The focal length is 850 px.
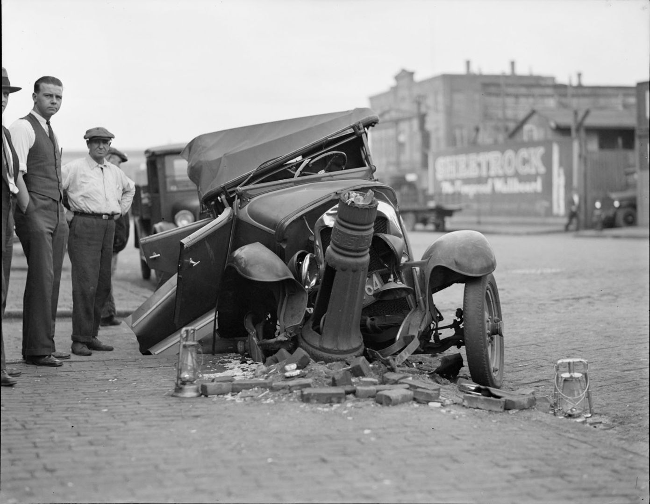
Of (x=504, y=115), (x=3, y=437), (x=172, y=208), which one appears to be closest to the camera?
(x=3, y=437)

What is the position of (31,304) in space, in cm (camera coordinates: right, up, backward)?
(-222, -40, -643)

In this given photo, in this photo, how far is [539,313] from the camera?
32.1 ft

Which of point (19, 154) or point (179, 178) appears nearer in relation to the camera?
point (19, 154)

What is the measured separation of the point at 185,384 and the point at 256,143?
3.12m

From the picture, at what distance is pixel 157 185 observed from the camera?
563 inches

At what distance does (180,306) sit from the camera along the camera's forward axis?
650 cm

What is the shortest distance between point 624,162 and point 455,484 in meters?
37.3

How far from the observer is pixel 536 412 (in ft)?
16.7

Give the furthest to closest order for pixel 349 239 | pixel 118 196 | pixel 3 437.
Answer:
pixel 118 196
pixel 349 239
pixel 3 437

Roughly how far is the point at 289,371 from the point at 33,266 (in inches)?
89.5

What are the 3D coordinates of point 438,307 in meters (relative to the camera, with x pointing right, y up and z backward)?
(1.43, -0.70, -10.76)

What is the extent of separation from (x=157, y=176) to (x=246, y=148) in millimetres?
6914

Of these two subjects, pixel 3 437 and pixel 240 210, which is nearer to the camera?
pixel 3 437

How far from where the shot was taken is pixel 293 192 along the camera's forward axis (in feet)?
22.5

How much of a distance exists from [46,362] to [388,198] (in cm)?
291

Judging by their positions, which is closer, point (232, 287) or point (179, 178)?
point (232, 287)

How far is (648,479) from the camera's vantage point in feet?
12.2

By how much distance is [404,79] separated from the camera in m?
65.9

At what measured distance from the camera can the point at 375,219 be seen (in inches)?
236

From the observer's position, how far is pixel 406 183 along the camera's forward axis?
1614 inches

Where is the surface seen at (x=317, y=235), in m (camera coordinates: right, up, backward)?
(-0.05, 0.12, -6.11)

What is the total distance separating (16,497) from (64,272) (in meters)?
13.8
